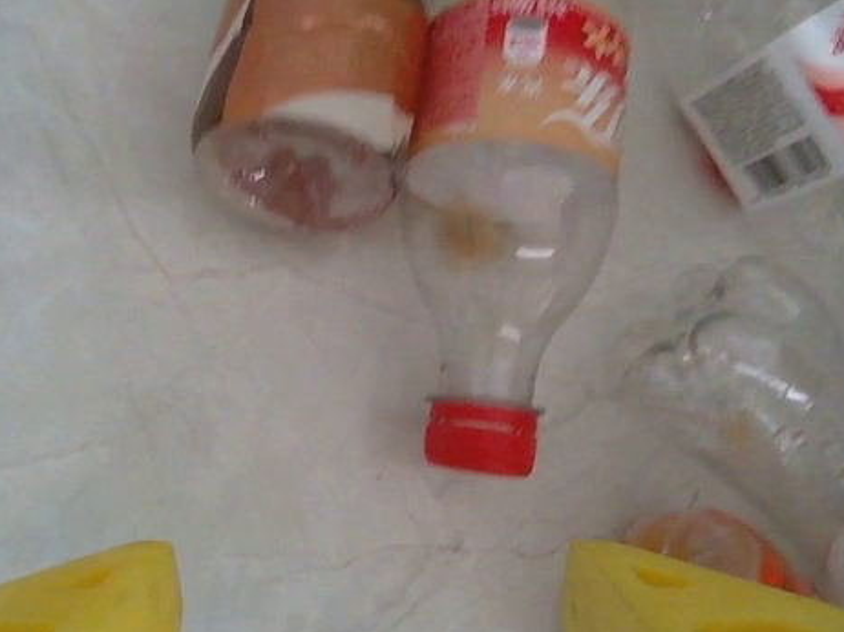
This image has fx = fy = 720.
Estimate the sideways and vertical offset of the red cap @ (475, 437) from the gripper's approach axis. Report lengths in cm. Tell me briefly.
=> Shift 2.7cm to the right and 3.7cm down.
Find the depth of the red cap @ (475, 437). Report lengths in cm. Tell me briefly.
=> It's roughly 18.2cm from the lens.
